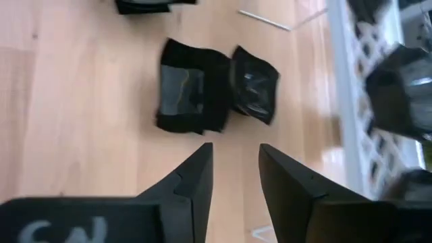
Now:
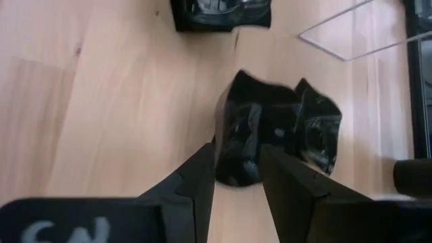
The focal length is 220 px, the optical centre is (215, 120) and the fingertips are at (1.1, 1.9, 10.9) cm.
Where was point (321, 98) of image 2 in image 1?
[257, 61]
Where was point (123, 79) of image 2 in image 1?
[78, 59]
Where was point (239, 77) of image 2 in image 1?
[169, 45]
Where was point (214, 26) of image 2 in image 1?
[152, 6]
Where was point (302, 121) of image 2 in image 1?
[236, 80]
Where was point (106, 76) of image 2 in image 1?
[63, 56]
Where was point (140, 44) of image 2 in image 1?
[90, 28]
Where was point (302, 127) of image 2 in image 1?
[237, 85]
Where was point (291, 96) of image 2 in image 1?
[220, 58]
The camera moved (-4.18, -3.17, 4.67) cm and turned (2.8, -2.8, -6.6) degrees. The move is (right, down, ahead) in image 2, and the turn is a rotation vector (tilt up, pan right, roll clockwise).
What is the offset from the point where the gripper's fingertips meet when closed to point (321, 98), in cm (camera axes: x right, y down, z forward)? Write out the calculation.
Same point in image 1: (257, 61)
Lens distortion: small
Corrected for the turn = (257, 61) rotated by (-2.8, 2.8, 6.6) degrees = (274, 78)
Shift in x = 274 - 321 = -47 px
Pixels from centre = 274 - 215 = 59 px
Depth = (focal length * move right - pixels from centre * move ahead) / shift = (220 * (-4.18) - 59 * 4.67) / (-47) = (-919.6 - 275.53) / (-47) = -1195.13 / (-47) = 25.4 cm
Right of the camera = (x - centre x) * depth / focal length = (321 - 215) * 25.4 / 220 = 12.2 cm
Down from the camera = (y - centre y) * depth / focal length = (98 - 120) * 25.4 / 220 = -2.5 cm
From the fingertips = (right, down, depth) - fingertips = (12.2, -2.5, 25.4) - (1.1, 1.9, 10.9) = (11.1, -4.4, 14.5) cm
Is that point where the fingertips would close? no
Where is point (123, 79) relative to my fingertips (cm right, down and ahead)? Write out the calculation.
Same point in image 1: (78, 59)
Lens distortion: small
Corrected for the turn = (78, 59) rotated by (-2.8, 2.8, 6.6) degrees = (101, 58)
Shift in x = 101 - 123 = -22 px
Pixels from centre = 101 - 215 = -114 px
Depth = (focal length * move right - pixels from centre * move ahead) / shift = (220 * (-4.18) - (-114) * 4.67) / (-22) = (-919.6 - (-532.38)) / (-22) = -387.22 / (-22) = 17.6 cm
Right of the camera = (x - centre x) * depth / focal length = (123 - 215) * 17.6 / 220 = -7.4 cm
Down from the camera = (y - centre y) * depth / focal length = (79 - 120) * 17.6 / 220 = -3.3 cm
From the fingertips = (right, down, depth) - fingertips = (-7.4, -3.3, 17.6) - (1.1, 1.9, 10.9) = (-8.5, -5.2, 6.7) cm
Is that point where the fingertips would close? no
